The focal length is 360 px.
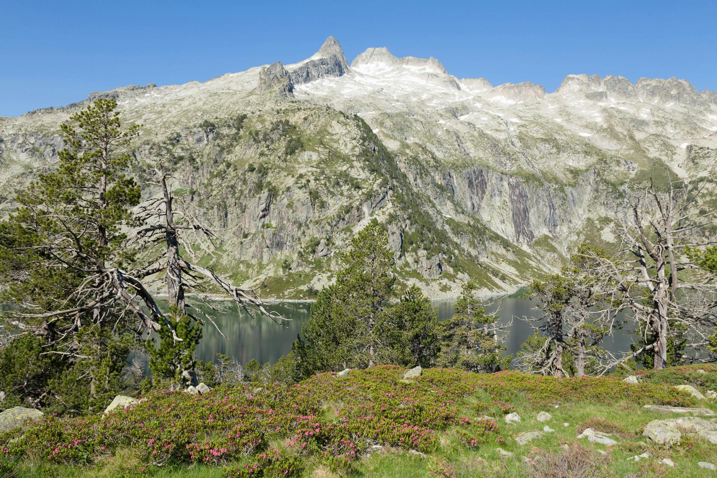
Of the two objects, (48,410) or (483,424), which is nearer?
(483,424)

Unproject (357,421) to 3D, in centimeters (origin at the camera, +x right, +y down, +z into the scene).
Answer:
(-2, 535, 1052)

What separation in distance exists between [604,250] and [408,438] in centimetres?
2908

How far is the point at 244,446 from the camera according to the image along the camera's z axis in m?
9.02

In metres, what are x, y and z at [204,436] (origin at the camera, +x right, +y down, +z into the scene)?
(-3.99, 5.10, 9.30)

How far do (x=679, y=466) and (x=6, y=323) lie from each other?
28217 mm

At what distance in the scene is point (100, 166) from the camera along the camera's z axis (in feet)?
70.8

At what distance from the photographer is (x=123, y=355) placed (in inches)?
808

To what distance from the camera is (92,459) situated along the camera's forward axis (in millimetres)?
8219

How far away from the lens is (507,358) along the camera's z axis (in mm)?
52469

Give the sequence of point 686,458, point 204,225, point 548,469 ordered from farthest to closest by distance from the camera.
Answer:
point 204,225 > point 686,458 > point 548,469

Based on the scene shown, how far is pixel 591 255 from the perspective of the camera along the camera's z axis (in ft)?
81.4

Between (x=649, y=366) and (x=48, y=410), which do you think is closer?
(x=48, y=410)

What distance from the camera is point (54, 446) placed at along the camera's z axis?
314 inches

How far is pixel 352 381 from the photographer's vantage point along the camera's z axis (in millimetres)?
17062

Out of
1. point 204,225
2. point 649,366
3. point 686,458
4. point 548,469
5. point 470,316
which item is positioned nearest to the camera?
point 548,469

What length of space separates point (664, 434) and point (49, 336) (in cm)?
2733

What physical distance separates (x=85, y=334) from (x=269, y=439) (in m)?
14.3

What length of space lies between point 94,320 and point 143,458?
11.8 meters

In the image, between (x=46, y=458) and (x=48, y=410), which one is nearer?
(x=46, y=458)

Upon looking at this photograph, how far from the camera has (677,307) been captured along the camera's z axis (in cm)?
1947

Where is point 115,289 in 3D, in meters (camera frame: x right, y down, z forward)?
(-9.12, 1.89, 13.49)

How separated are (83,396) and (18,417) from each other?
8.82m
